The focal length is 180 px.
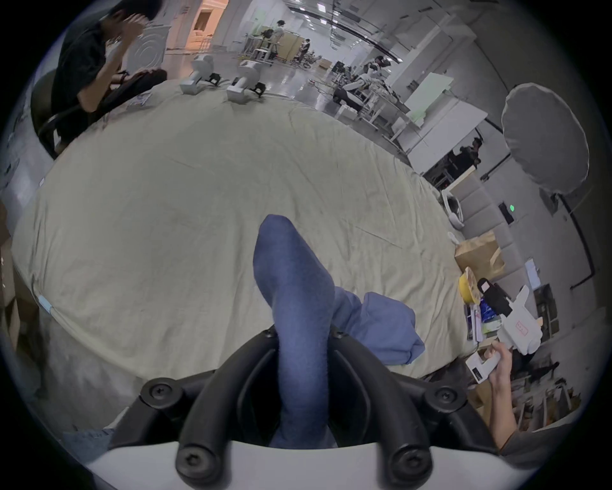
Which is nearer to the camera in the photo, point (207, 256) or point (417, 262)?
point (207, 256)

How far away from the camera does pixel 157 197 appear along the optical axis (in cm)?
24.7

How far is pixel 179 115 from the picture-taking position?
365 millimetres

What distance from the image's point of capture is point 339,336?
89mm

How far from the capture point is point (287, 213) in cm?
36.0

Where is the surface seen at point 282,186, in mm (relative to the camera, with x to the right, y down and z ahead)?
(-53, -134, 391)

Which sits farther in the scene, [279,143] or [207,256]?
[279,143]

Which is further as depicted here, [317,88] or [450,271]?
[317,88]

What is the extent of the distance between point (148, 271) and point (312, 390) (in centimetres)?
26.6

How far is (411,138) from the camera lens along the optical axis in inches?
117.79

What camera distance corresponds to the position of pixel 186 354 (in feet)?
0.576

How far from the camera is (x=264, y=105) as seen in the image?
23.26 inches

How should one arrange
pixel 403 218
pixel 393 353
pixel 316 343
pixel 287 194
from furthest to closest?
1. pixel 403 218
2. pixel 287 194
3. pixel 393 353
4. pixel 316 343

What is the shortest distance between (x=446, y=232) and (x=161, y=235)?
1.150 metres

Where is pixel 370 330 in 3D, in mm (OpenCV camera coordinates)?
(117, 154, 291)

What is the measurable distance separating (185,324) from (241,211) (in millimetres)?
213

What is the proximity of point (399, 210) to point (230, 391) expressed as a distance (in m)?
0.702

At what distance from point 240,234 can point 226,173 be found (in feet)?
0.503

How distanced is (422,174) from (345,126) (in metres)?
2.424

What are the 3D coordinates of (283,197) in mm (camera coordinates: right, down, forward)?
(-48, -103, 377)

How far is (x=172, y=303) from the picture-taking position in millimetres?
197

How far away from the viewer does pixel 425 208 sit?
0.783m

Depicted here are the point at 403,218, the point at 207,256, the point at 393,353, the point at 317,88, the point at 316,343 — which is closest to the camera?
the point at 316,343
